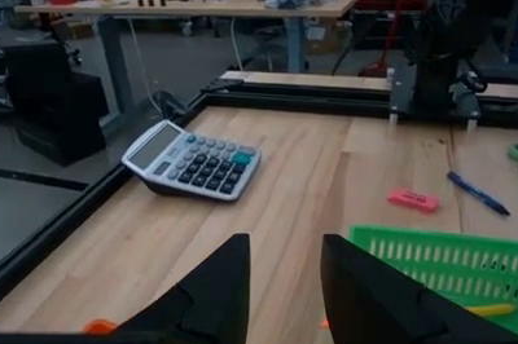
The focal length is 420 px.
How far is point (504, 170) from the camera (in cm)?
49.2
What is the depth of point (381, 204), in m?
0.451
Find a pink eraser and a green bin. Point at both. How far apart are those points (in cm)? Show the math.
Pink eraser: pixel (404, 198), depth ≈ 45.0 cm
Green bin: pixel (479, 270), depth ≈ 31.6 cm
Difference across the image ≈ 5.1 cm
Depth difference = 45.0 - 31.6 = 13.4 cm
Straight-line distance = sqrt(difference across the image^2 + depth difference^2) = sqrt(5.1^2 + 13.4^2) = 14.3 cm
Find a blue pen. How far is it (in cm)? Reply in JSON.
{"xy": [474, 192], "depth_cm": 45.4}
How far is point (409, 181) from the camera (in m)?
0.487
